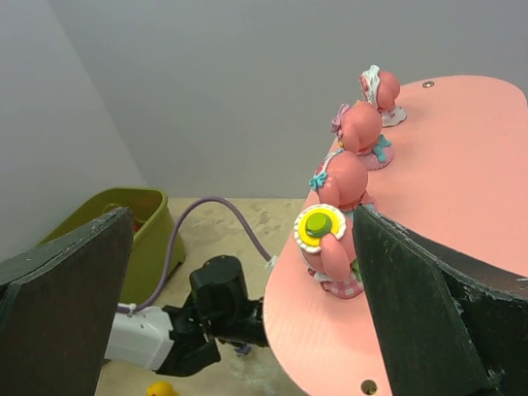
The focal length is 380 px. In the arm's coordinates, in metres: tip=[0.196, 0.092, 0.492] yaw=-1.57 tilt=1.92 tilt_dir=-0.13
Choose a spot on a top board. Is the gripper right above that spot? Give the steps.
Top board: at (469, 174)
Where the gripper would land: (317, 387)
Offset right in the picture ≈ 0.148 m
Offset up in the picture ≈ 0.136 m
Picture right, in the arm's axes = (cos(yaw), sin(yaw)) = (cos(-1.57), sin(-1.57)) = (0.001, -1.000)
Picture up, in the arm's axes = (-sin(yaw), cos(yaw)) = (1.000, 0.001)
Move = offset right · picture right + offset up · picture up = 0.148 · (0.001, -1.000) + 0.136 · (1.000, 0.001) = (0.136, -0.148) m
New position = tip + move = (0.196, 0.092) + (0.136, -0.148) = (0.332, -0.056) m
Length of the move = √(0.136² + (-0.148)²) = 0.201 m
Lined up (within 0.02 m)? 0.201 ≥ 0.02, so no
